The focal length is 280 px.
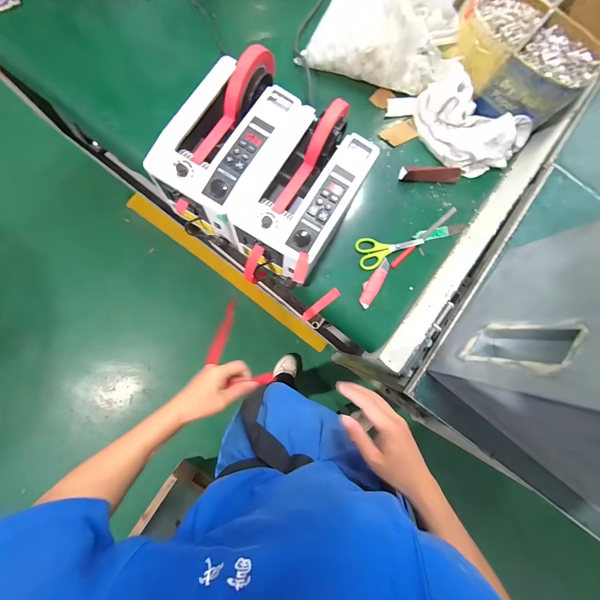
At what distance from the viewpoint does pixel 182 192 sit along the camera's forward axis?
0.39 m

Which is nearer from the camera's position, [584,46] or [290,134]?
[290,134]

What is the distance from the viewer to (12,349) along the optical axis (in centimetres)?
111.6

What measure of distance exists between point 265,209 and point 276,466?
334mm

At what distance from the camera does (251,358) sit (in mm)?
1222

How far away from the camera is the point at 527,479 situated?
59.3 centimetres

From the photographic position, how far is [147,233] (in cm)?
127.8

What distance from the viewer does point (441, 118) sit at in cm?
55.1

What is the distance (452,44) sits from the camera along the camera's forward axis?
0.53 meters

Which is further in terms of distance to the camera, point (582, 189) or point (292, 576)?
point (582, 189)

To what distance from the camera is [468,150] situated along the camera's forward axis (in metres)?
0.57

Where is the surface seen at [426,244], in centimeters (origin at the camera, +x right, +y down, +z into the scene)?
(24.9, -10.9, 55.3)

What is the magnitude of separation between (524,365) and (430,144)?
1.497ft

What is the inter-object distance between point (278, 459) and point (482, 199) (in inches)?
24.30

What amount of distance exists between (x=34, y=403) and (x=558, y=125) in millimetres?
1902

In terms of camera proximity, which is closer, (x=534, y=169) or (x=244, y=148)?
(x=244, y=148)

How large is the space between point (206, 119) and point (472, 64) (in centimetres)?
51.6

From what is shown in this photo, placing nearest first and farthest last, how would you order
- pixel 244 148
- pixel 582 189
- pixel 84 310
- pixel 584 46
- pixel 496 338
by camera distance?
pixel 244 148 < pixel 496 338 < pixel 584 46 < pixel 582 189 < pixel 84 310

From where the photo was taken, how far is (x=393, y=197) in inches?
22.27

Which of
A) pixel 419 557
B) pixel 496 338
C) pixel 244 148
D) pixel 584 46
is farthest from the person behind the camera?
pixel 584 46

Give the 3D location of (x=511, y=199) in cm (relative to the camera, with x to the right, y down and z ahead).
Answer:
(43.2, -20.6, 57.4)

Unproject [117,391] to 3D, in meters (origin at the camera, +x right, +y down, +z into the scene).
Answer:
(-0.755, 0.379, 1.164)

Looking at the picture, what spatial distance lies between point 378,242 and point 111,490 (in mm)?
524
